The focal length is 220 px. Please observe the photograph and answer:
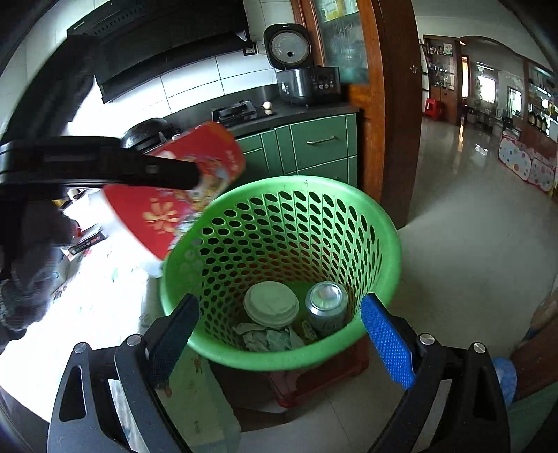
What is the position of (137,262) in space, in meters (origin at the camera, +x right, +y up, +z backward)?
(-0.169, -0.030, -0.218)

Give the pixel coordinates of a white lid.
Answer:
(271, 303)

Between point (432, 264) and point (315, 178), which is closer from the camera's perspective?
point (315, 178)

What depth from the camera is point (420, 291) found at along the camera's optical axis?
895mm

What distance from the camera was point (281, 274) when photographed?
17.10 inches

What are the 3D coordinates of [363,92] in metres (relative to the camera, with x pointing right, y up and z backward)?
(0.381, 0.648, -0.743)

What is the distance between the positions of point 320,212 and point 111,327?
0.320 metres

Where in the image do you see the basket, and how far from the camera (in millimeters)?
(349,216), 289 millimeters

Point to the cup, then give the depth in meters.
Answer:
(157, 216), 0.131 meters

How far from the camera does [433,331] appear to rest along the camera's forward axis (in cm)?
72.5

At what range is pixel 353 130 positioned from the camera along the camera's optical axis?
0.852 meters

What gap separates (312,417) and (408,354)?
83.8 cm

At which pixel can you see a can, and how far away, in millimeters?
[326, 303], 303 millimeters

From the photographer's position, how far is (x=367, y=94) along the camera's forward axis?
0.732 metres

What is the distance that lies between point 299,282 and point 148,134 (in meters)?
0.924

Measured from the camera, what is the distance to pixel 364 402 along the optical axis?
23.48 inches

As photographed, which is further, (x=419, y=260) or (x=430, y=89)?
(x=430, y=89)

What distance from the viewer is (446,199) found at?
1.350m

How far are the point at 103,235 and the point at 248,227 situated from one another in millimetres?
259

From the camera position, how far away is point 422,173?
1662 mm

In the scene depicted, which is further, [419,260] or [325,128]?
[419,260]
